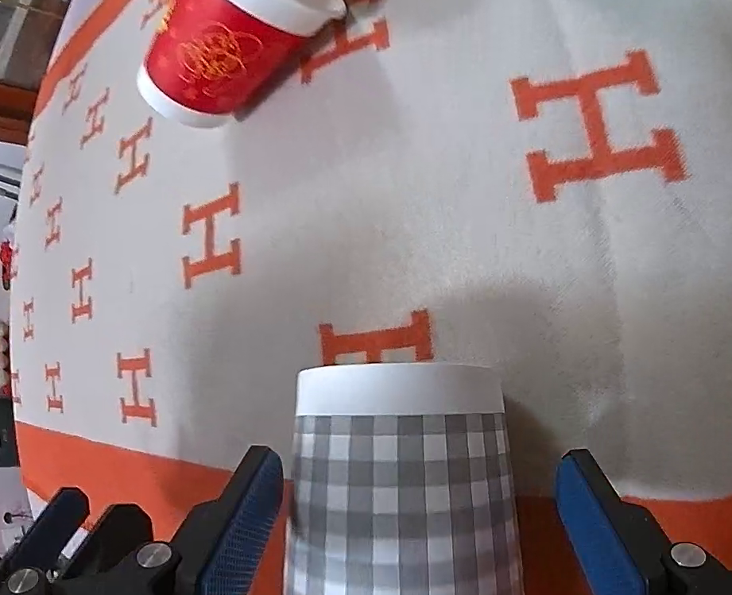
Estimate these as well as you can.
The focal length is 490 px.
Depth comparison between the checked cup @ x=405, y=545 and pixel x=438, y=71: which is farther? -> Probably pixel x=438, y=71.
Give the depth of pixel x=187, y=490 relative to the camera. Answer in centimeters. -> About 23.1 centimeters from the camera.
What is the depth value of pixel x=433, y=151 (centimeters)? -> 16.0 centimeters, roughly.
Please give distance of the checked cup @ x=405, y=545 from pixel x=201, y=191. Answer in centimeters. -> approx 20.3 centimeters
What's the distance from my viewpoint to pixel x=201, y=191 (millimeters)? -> Around 238 millimeters.
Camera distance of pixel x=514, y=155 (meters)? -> Estimated at 0.143 meters.
